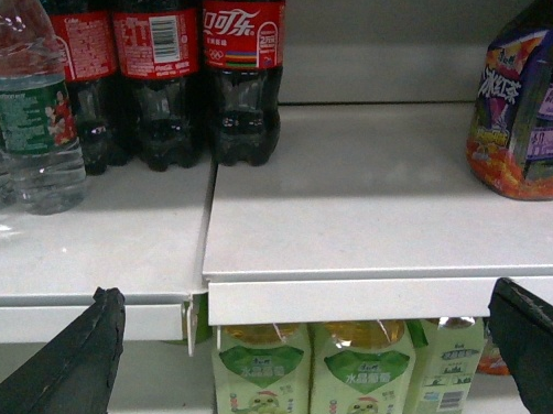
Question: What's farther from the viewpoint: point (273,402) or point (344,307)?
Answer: point (273,402)

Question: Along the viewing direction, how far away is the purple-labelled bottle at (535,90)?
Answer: 359 mm

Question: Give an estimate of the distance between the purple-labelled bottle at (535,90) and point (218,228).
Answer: 279 mm

